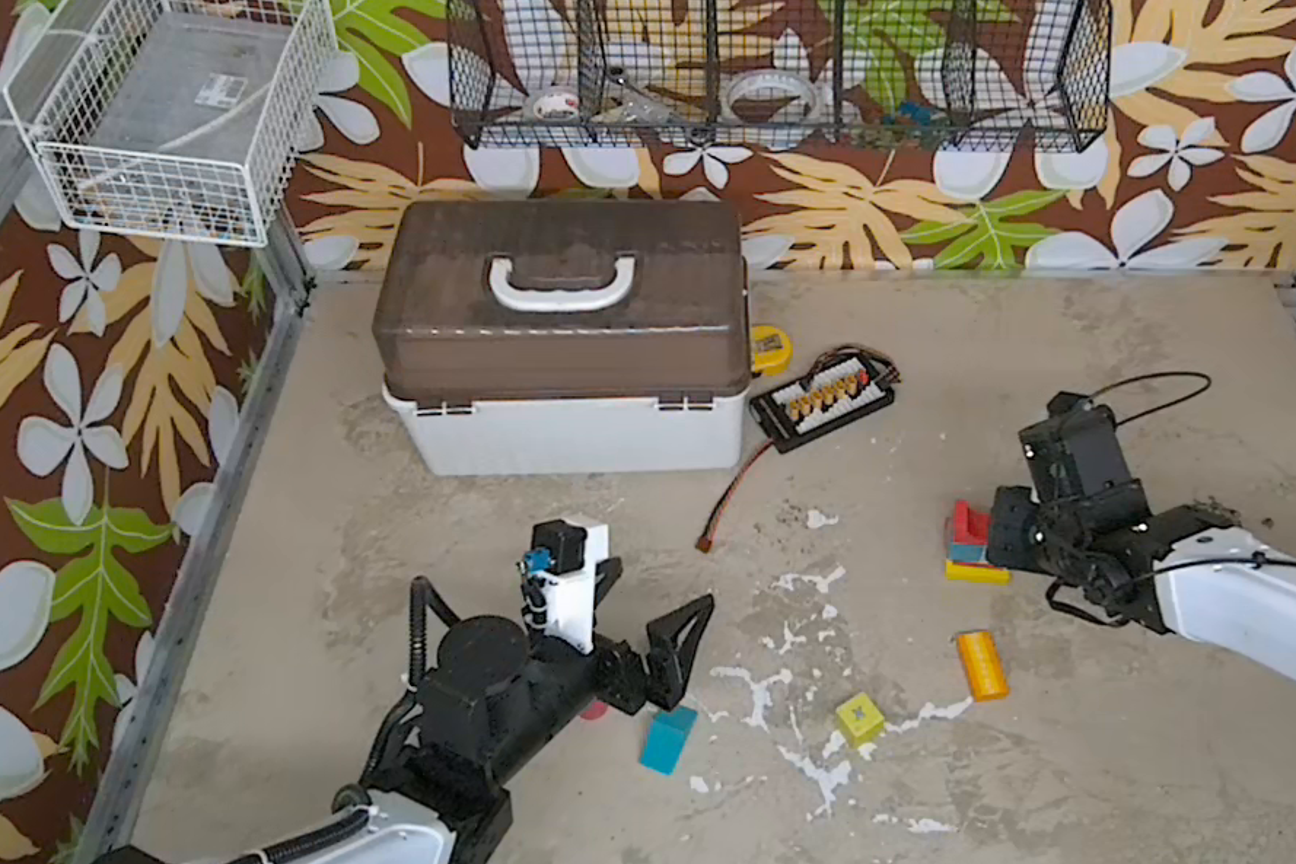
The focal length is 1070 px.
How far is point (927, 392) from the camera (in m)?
1.140
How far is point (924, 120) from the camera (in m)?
0.985
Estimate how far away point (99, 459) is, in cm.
90.2
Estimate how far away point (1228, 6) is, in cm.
100.7
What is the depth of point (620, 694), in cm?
76.1
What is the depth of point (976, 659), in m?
0.928
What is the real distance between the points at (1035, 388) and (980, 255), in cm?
20.3
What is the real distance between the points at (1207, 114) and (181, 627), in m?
1.132
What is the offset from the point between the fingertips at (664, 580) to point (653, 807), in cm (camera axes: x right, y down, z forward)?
-1.0, 18.8, 2.3
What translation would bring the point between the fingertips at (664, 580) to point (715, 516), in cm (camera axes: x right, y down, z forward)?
3.4, -2.8, 18.5
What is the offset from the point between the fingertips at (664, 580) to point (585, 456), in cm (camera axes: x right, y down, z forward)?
-9.1, -8.5, 18.7
